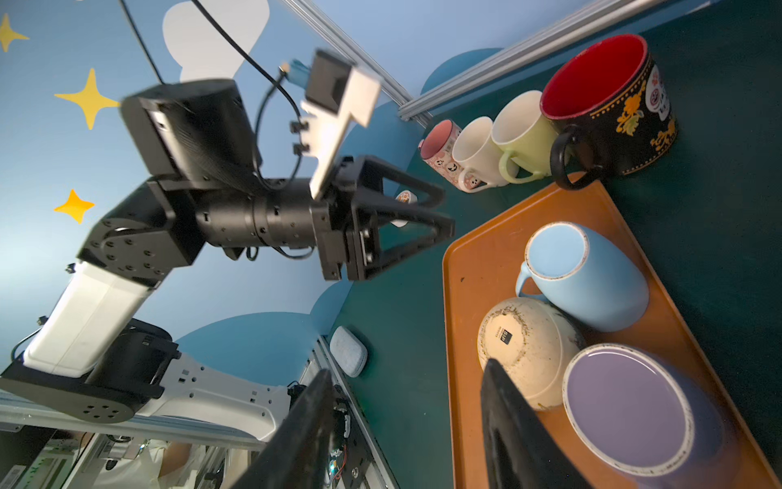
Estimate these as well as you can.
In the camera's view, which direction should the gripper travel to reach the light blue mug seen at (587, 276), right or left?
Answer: right
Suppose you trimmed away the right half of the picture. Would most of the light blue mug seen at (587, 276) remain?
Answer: no
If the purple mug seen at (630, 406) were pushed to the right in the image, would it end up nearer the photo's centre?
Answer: no
